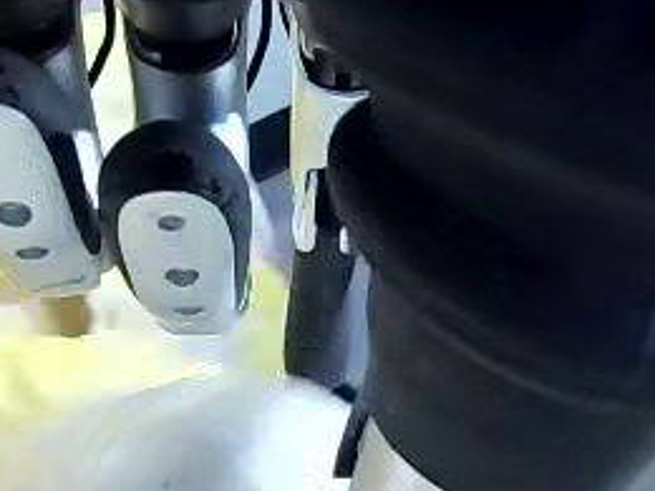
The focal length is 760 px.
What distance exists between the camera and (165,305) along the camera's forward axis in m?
0.148

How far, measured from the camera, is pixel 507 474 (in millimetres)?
77

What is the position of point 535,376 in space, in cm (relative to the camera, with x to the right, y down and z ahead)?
(1.7, 1.1, 6.2)

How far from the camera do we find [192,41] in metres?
0.132

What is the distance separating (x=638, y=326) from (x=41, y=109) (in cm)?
8.9

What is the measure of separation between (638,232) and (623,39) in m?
0.014

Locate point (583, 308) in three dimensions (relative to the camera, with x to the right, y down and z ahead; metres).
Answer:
(0.020, 0.005, 0.060)

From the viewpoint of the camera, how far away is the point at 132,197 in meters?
0.124

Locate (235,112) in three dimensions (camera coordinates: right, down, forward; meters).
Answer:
(-0.017, -0.024, 0.147)

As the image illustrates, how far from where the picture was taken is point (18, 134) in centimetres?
11.4

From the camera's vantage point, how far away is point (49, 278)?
137 mm

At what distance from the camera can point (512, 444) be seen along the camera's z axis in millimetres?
73

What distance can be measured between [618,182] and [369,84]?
0.070 ft

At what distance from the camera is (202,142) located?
12.6cm

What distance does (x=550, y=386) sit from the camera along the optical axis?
0.062 meters
